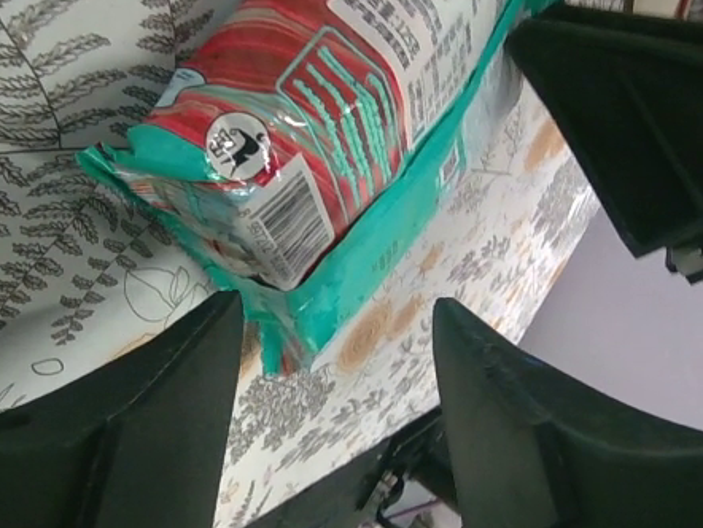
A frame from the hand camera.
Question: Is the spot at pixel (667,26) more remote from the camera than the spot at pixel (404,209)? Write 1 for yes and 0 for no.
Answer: 1

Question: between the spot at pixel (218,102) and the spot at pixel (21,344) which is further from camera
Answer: The farther one is the spot at pixel (21,344).

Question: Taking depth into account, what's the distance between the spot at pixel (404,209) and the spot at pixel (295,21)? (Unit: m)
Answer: Around 0.072 m, point to point.

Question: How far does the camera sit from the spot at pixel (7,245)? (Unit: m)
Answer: Estimated at 0.116 m.

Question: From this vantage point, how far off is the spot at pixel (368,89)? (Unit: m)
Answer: Maybe 0.125 m.

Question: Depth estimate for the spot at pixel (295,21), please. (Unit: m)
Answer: Roughly 0.115 m from the viewpoint.

